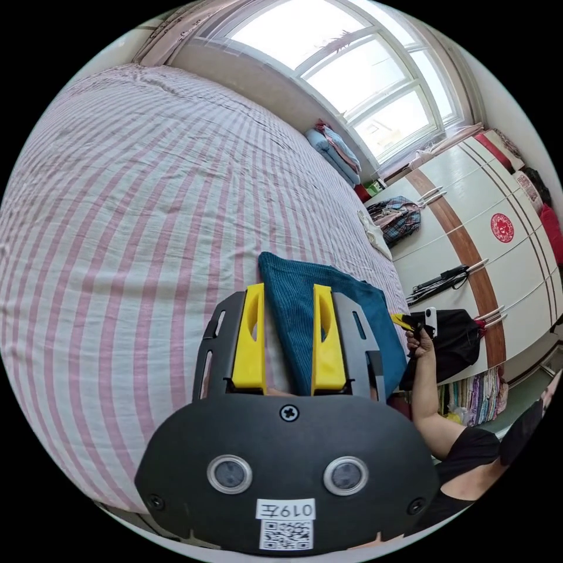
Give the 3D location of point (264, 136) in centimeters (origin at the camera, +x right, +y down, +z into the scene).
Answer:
(-11.5, -86.6, 74.3)

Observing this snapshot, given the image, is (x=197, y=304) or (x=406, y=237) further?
(x=406, y=237)

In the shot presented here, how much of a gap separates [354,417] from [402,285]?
2.741 metres

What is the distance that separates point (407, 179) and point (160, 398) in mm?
3727

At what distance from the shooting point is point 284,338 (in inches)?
11.54

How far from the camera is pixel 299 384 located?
25.5 centimetres

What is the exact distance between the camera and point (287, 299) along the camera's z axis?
340 mm

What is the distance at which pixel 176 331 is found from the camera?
20.4 cm

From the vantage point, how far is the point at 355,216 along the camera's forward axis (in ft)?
4.027

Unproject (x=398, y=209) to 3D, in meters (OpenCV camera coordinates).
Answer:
(1.768, -1.137, 2.030)

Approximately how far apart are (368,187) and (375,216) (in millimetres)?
952

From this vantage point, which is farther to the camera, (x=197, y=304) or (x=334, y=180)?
(x=334, y=180)

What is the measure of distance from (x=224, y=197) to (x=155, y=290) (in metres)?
0.289

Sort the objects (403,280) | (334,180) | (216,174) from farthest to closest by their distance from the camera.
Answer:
1. (403,280)
2. (334,180)
3. (216,174)

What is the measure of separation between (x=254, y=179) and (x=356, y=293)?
0.566 metres

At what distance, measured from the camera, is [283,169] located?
0.687 metres

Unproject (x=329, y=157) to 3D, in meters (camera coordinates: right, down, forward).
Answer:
(0.566, -1.543, 1.630)

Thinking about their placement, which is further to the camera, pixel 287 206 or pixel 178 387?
pixel 287 206

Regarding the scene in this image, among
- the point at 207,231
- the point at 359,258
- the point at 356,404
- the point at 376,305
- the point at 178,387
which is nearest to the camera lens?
the point at 356,404

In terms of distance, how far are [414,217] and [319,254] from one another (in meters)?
2.471

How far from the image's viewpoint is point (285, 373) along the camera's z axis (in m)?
0.290

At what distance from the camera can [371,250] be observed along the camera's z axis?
1.131 metres

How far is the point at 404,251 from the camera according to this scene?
216.7 cm
